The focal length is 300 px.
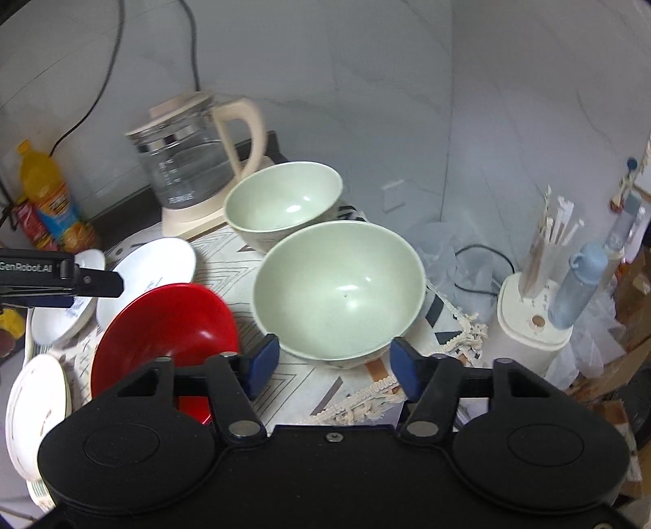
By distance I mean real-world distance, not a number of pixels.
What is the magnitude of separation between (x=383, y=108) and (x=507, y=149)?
1.137ft

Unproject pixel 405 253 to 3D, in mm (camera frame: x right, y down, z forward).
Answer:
(63, -13, 262)

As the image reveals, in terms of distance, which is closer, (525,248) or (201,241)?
(201,241)

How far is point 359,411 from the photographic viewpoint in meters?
0.257

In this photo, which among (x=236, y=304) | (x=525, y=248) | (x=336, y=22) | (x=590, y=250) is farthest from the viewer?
(x=525, y=248)

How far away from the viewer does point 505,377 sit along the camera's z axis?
0.073 meters

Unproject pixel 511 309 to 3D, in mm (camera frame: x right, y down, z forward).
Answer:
(369, 85, 549)

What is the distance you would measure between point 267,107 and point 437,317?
1.643ft

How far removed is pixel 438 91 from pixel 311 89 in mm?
386

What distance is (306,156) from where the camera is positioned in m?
0.651

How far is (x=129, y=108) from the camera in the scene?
392 millimetres

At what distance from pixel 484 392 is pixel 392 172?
2.632 ft

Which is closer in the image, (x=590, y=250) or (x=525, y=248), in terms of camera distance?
(x=590, y=250)

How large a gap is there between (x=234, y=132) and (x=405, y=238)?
638 millimetres

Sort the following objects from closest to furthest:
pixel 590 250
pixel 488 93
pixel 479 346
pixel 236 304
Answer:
pixel 479 346 < pixel 236 304 < pixel 590 250 < pixel 488 93

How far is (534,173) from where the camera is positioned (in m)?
0.617

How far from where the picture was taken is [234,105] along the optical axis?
353mm

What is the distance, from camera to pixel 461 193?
90.6 cm

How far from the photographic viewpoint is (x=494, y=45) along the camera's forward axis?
20.02 inches

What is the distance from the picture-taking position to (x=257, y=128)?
38.3cm

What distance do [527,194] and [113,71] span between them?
96.3 cm

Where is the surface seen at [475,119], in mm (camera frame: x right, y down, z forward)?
(391, -413, 701)
